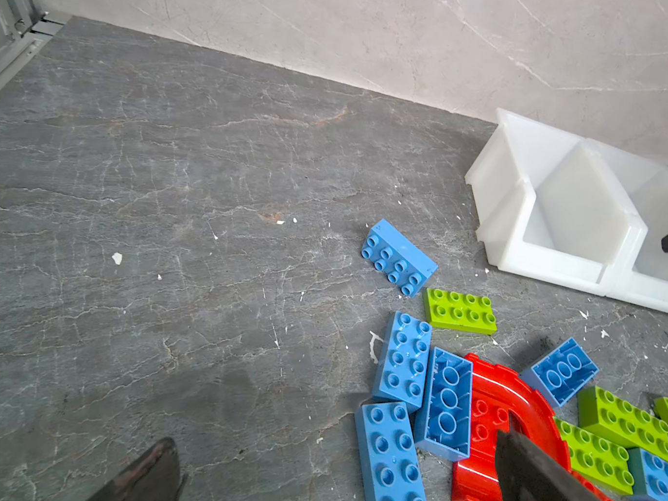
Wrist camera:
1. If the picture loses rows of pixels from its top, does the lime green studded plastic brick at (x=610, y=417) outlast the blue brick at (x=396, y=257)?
yes
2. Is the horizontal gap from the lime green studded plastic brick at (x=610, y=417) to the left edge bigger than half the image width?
yes
